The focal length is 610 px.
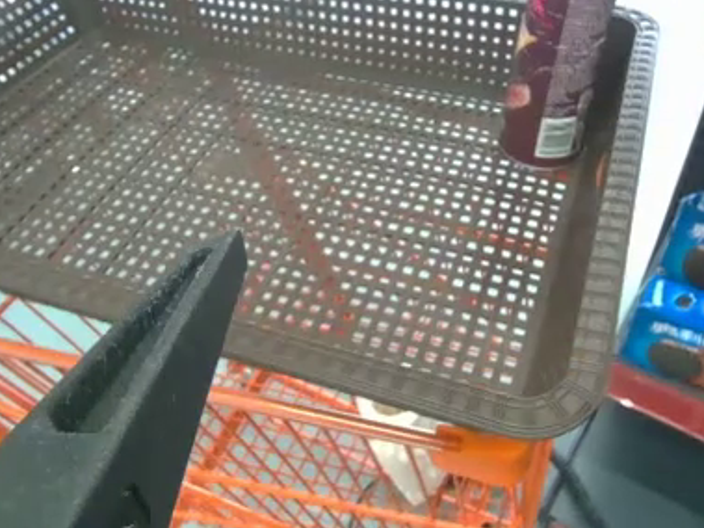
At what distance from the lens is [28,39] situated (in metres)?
0.575

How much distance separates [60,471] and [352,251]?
1.044ft

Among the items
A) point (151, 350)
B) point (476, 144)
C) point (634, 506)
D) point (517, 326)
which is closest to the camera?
point (151, 350)

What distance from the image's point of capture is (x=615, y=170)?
31.2cm

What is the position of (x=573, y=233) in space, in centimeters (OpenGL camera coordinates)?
(13.3, 1.8, -34.9)

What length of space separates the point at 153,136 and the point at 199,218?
4.28 inches

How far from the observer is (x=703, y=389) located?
59.1 cm

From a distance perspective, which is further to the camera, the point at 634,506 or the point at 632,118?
the point at 634,506

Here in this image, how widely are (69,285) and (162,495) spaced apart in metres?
0.239

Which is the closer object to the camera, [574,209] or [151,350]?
[151,350]

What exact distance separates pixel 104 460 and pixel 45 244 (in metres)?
0.386

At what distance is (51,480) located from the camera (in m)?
0.077

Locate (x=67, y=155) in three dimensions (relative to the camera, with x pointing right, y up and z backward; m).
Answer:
(-0.212, 0.081, -0.492)

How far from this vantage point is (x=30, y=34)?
1.887 ft

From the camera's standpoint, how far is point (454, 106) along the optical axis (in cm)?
48.8

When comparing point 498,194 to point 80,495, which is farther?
point 498,194

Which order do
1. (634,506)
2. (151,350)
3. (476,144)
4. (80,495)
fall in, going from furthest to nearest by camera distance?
1. (634,506)
2. (476,144)
3. (151,350)
4. (80,495)

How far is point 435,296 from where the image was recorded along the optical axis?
1.179 feet

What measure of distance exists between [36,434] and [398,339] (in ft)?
0.878

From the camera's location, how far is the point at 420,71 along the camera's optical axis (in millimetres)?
511

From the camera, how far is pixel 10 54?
56.2cm

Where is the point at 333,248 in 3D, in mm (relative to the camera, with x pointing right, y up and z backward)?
(-10, 10, -397)
